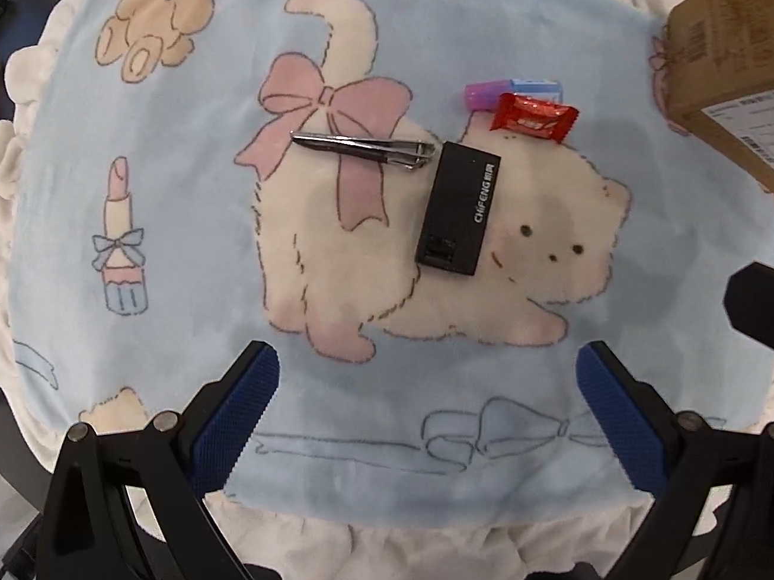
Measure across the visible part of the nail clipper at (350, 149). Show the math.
Actual span: about 7.1 cm
Endpoints: (297, 144), (433, 157)
Span in pixels = sqrt((433 - 297)^2 + (157 - 144)^2) = 137 px
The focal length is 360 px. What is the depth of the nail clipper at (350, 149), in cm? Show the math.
Depth = focal length * actual span / span in pixels = 360 * 7.1 / 137 = 18.7 cm
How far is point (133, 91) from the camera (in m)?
0.16
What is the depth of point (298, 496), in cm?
16.6
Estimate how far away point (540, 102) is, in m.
0.17
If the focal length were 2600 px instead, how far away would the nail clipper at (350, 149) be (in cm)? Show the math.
Depth = focal length * actual span / span in pixels = 2600 * 7.1 / 137 = 134.7 cm
